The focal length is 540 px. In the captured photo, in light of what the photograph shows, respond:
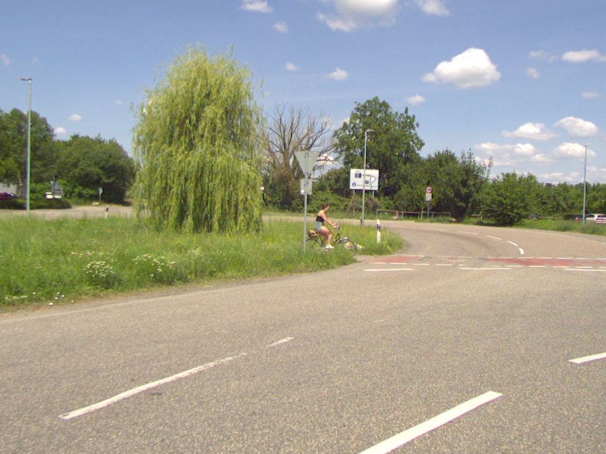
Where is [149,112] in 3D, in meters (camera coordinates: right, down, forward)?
(-8.12, -5.81, 28.27)

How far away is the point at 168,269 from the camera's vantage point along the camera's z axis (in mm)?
10738

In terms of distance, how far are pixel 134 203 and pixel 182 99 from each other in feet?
18.3

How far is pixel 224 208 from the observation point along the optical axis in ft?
88.3

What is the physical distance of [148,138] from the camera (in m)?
28.4

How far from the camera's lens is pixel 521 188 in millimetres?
43335

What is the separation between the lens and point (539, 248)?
22918mm

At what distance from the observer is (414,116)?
72.1m

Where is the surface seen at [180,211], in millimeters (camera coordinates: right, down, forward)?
(-6039, -753, 26568)

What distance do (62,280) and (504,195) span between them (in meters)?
39.2

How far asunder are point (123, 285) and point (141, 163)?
1958 centimetres

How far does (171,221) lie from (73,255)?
1395cm

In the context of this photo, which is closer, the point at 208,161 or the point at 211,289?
the point at 211,289

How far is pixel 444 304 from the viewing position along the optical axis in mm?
8922

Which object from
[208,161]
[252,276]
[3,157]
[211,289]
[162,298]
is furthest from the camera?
[3,157]

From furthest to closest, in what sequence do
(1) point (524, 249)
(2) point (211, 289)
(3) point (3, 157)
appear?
(3) point (3, 157) → (1) point (524, 249) → (2) point (211, 289)

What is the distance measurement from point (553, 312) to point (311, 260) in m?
6.79

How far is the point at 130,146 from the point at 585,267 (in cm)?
2237

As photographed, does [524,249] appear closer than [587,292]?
No

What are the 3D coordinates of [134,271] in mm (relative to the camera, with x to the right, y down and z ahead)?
(-3266, 833, 10463)

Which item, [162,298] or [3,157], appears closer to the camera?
[162,298]

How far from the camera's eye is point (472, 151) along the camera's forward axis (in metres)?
48.2

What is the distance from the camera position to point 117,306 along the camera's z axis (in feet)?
26.9
